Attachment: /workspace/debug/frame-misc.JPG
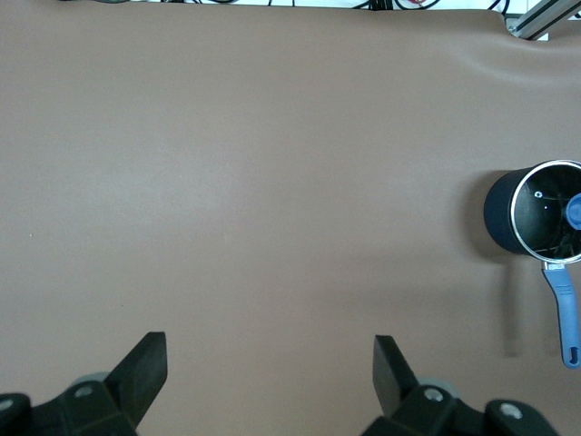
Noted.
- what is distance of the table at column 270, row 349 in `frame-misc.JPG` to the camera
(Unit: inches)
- About 25.4 in.
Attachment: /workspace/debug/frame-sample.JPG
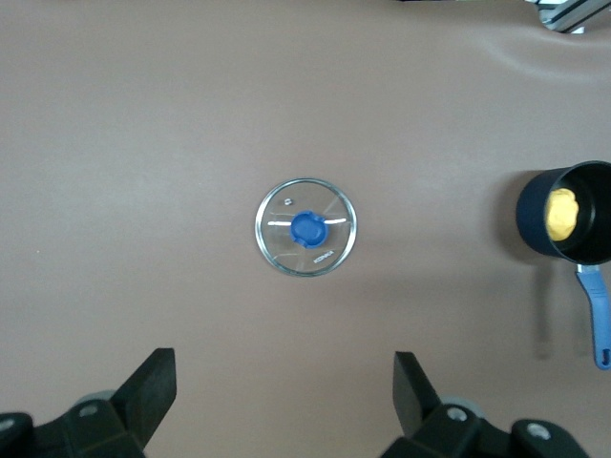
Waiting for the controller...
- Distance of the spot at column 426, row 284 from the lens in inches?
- The camera is 26.2 in from the spot at column 426, row 284.
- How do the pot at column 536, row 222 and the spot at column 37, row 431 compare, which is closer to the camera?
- The spot at column 37, row 431 sits closer.
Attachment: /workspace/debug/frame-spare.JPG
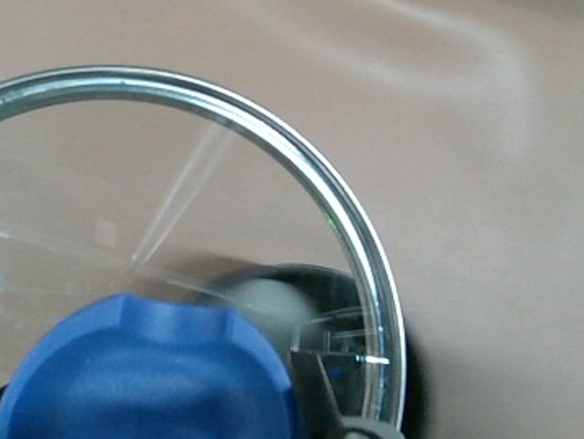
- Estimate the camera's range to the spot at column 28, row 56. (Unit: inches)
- Approximately 16.4 in.
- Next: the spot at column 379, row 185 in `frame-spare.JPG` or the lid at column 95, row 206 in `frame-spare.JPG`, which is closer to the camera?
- Looks like the lid at column 95, row 206 in `frame-spare.JPG`.
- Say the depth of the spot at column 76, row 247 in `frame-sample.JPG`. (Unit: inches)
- Maybe 24.2 in.
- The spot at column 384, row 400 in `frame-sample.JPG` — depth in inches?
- 26.4 in.
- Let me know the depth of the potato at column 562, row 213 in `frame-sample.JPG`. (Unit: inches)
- It's about 25.3 in away.
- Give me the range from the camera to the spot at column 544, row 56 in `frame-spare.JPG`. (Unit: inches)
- 21.2 in from the camera.
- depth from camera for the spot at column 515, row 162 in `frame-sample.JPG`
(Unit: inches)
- The depth is 26.3 in.
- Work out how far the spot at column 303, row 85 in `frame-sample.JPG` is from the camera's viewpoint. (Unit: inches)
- It's about 24.8 in away.
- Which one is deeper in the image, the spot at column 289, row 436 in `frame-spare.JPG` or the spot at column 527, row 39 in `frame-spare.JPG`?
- The farther one is the spot at column 527, row 39 in `frame-spare.JPG`.
